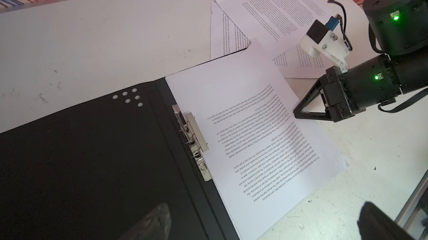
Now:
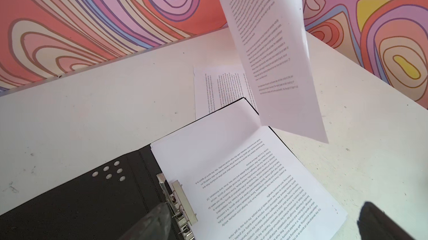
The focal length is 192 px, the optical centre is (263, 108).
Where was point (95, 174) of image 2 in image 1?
[115, 97]
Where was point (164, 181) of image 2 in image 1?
[178, 112]
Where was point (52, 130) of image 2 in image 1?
[71, 50]
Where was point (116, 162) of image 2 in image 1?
[134, 89]
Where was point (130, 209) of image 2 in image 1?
[148, 132]
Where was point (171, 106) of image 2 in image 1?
[185, 43]
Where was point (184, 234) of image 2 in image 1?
[196, 158]
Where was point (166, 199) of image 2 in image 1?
[180, 127]
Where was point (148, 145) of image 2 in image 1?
[163, 78]
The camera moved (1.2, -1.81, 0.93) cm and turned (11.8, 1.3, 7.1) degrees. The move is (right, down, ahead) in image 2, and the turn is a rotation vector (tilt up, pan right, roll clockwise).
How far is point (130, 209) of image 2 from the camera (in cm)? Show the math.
In image 1: (148, 132)
Lens distortion: small, but non-square pixels can throw off triangulation
Depth ≈ 28.6 cm
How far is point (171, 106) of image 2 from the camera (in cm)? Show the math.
In image 1: (185, 43)
Lens distortion: small, but non-square pixels can throw off triangulation
Depth ≈ 41.8 cm
